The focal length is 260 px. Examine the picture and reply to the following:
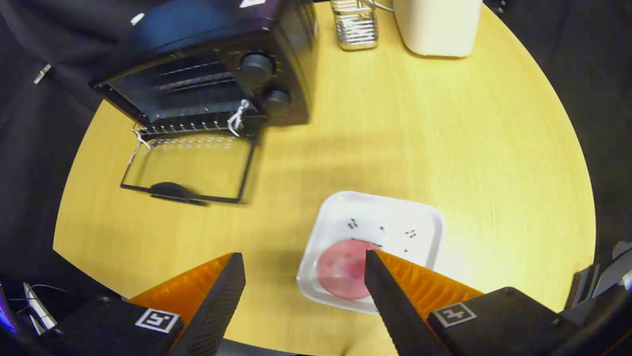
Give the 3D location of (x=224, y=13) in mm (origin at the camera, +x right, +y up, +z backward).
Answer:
(-113, 231, -245)

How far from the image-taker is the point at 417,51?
37.7 cm

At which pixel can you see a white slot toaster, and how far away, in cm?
(434,11), 28.5 cm

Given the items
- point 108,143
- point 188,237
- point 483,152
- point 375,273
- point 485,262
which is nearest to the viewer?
point 375,273

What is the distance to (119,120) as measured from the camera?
1.776 ft

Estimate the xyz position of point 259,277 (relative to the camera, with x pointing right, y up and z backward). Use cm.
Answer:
(-7.4, -15.6, -32.2)

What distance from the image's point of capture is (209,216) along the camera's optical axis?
370 millimetres

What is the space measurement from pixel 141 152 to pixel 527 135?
27.88 inches

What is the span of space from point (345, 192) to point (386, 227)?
72 mm

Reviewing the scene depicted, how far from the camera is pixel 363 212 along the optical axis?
12.66 inches

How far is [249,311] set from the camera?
30.9 cm

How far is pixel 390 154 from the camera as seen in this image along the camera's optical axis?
1.127 feet

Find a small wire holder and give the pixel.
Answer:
[354,21]

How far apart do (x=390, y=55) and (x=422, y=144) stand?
0.693ft

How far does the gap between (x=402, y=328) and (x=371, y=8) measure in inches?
20.43

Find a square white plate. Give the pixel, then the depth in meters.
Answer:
(409, 227), 0.300 meters

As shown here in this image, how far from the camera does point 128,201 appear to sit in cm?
41.9

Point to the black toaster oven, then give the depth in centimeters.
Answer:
[218, 45], 23.2 centimeters

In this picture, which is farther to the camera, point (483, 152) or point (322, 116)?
point (322, 116)

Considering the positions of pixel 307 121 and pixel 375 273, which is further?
pixel 307 121

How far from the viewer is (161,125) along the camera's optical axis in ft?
1.317
